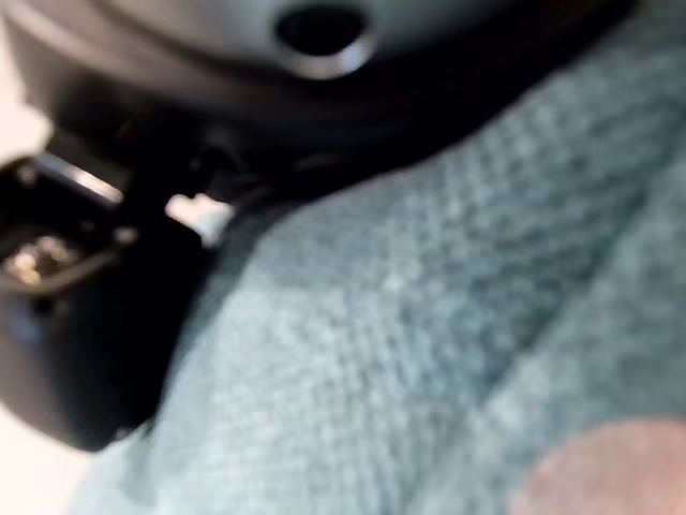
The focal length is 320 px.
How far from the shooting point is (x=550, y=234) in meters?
0.040

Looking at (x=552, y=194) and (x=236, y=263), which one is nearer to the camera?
(x=552, y=194)

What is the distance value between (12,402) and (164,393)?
0.102 feet

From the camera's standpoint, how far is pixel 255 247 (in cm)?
6.2

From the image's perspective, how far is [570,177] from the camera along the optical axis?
39mm

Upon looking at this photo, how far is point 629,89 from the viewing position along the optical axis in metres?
0.037

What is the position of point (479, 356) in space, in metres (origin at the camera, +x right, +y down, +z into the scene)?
(0.017, 0.011, 0.041)

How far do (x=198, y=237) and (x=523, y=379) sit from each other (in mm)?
61

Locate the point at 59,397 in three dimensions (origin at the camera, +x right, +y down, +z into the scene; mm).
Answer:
(-57, 26, 64)

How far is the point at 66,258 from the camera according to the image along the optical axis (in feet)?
0.182

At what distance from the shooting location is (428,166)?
5.0 cm

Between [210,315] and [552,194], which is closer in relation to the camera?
[552,194]

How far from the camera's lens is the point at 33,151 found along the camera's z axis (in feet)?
0.187

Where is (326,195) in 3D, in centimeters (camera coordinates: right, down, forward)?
(-0.3, -1.4, 6.0)

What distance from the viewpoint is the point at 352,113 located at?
0.051 metres

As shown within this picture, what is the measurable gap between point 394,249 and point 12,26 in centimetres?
6.4

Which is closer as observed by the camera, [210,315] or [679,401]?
[679,401]

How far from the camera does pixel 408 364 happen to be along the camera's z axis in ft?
0.143

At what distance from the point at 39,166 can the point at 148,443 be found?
6.1 cm

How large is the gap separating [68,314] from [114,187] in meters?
0.023

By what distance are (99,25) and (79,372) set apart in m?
0.059
